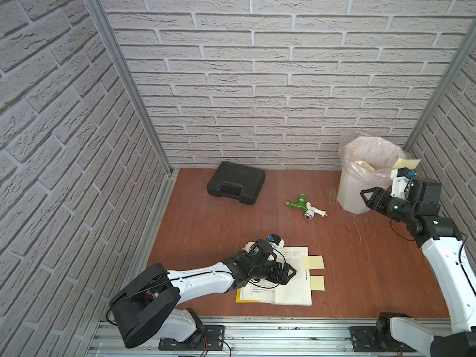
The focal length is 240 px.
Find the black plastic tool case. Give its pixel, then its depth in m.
(244, 183), 1.089 m
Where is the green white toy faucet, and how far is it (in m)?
(302, 203), 1.078 m
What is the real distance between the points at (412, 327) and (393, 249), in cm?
42.7
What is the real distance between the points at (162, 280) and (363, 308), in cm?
68.1
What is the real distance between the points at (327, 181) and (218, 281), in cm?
80.5
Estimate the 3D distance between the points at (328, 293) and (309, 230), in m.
0.27
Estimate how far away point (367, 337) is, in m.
0.76
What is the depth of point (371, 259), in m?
0.93
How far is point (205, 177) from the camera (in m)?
1.23
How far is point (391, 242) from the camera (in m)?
0.97
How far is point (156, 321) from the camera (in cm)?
42.8
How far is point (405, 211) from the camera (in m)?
0.61
